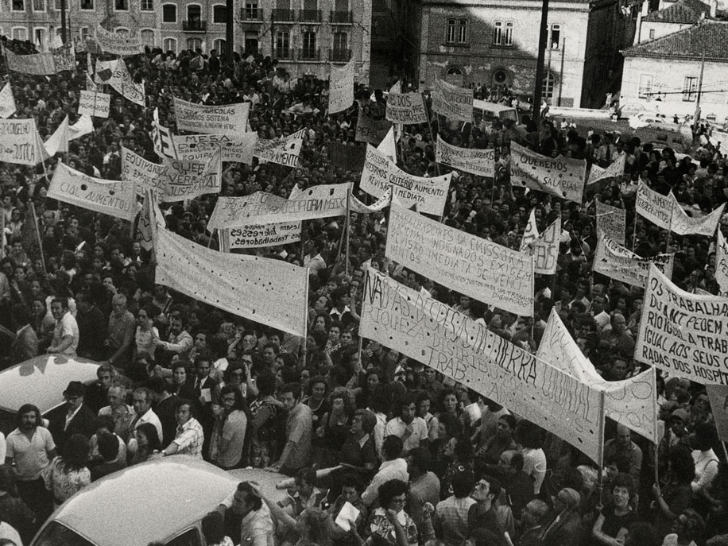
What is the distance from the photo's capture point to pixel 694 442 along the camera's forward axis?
9.67 metres

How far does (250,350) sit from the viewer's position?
11.6 metres

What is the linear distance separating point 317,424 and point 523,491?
202cm

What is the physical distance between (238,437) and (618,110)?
42724mm

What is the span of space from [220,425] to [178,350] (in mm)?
1937

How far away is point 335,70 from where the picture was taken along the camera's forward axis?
26324 mm

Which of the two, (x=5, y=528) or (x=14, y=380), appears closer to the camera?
(x=5, y=528)

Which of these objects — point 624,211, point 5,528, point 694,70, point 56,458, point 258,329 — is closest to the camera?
point 5,528

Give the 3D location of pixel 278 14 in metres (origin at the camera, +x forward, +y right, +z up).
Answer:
(54.88, -4.21, 12.71)

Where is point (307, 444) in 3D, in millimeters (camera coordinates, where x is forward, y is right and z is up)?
(9725, -488, -1491)

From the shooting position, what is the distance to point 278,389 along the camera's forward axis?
1041 cm

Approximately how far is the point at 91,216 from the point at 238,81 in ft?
45.8

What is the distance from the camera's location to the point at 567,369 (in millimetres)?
9709

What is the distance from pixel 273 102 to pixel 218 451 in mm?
19397

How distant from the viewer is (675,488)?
8790 millimetres

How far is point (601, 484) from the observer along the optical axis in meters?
8.54

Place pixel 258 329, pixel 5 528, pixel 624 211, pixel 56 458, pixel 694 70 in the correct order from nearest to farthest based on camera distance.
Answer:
pixel 5 528 < pixel 56 458 < pixel 258 329 < pixel 624 211 < pixel 694 70

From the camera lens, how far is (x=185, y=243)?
11809 mm

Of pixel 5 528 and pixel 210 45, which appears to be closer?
pixel 5 528

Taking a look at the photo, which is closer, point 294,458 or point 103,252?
point 294,458

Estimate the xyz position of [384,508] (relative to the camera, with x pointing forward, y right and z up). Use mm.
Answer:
(7947, 142, -1664)

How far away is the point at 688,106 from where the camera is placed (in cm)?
5130

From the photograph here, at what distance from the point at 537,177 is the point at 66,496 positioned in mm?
11677
